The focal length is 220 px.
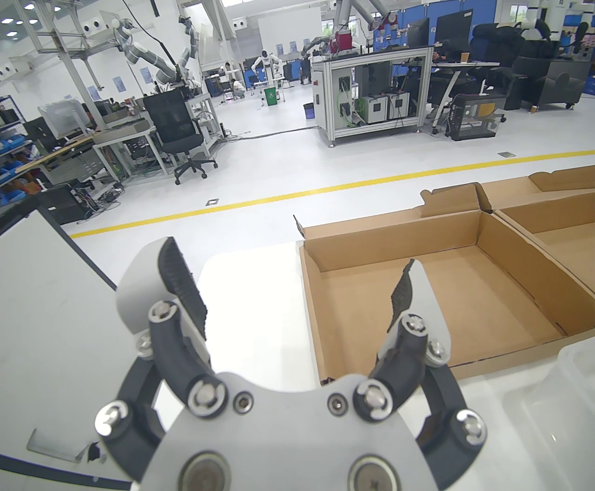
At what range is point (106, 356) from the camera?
472 mm

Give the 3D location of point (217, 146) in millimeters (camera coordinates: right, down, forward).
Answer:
(-1241, -1760, 3763)

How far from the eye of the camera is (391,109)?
268.9 cm

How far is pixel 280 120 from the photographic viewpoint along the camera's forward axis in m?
4.236

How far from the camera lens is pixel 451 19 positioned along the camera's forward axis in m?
2.119

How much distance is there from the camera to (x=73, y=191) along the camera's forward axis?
8.293 ft

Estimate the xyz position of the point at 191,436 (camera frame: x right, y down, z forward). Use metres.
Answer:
(-0.025, 0.048, 0.054)

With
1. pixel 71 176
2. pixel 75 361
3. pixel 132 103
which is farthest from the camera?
pixel 132 103

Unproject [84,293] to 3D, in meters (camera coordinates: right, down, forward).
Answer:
(-0.445, 0.097, 0.457)

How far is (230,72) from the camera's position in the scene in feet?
17.697

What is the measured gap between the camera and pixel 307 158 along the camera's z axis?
2722mm

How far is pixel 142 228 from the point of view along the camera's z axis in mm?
2149

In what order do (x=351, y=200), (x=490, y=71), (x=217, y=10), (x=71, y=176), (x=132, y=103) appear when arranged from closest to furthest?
(x=351, y=200), (x=490, y=71), (x=71, y=176), (x=132, y=103), (x=217, y=10)

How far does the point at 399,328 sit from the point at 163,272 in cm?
9.4

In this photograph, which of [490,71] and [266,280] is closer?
[266,280]

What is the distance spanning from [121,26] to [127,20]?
0.163 metres

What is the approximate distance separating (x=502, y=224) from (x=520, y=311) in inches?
5.24

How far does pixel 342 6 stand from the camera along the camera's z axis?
235.9 centimetres

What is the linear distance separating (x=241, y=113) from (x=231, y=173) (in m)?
3.248

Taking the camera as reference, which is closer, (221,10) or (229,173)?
(229,173)

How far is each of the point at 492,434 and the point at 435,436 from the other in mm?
249

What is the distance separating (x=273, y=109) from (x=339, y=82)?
9.526ft

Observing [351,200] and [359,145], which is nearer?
[351,200]
